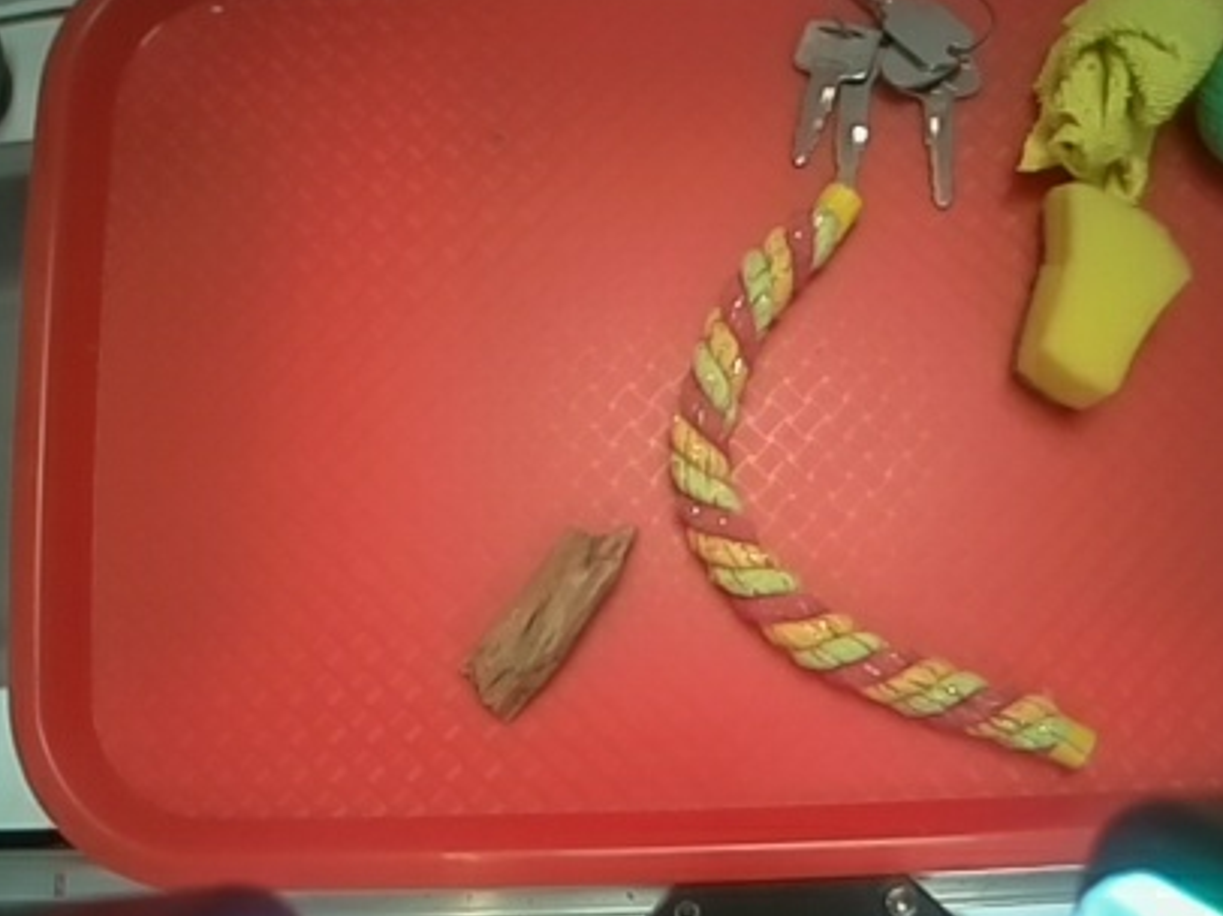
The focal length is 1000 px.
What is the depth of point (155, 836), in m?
0.272
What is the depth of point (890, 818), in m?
0.279
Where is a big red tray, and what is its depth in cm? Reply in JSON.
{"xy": [350, 317], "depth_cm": 29.3}
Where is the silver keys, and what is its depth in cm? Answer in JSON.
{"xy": [884, 70], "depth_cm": 29.6}
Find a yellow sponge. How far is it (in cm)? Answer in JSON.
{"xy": [1094, 299], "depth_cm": 26.7}
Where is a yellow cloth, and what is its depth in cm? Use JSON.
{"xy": [1131, 58], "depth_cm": 26.4}
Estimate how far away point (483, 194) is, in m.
0.298
